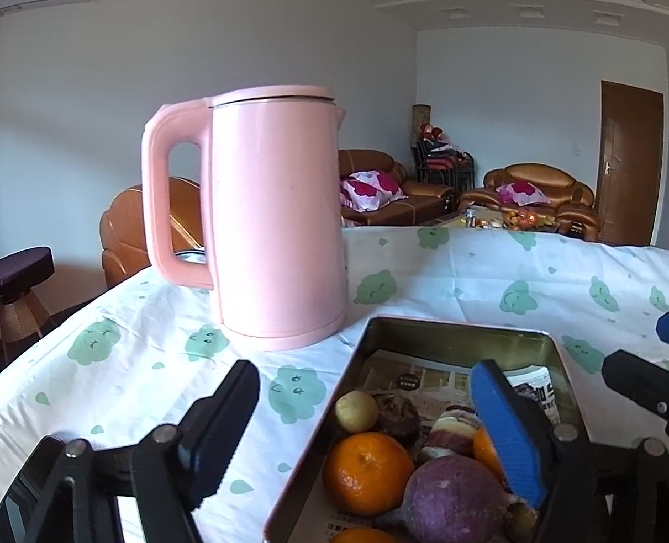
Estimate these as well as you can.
Does the spot at column 565, row 160 fall at a range of less than 22 ft from the camera? Write 1 for yes and 0 for no. Answer: 1
how far away is the spot at column 543, row 73 from the spot at column 334, row 307
[feet] Use a full sentence. Answer: The spot at column 334, row 307 and the spot at column 543, row 73 are 15.0 ft apart.
Answer this for the image: the spot at column 334, row 307 closer to the camera than the spot at column 543, row 73? Write 1 for yes and 0 for no. Answer: 1
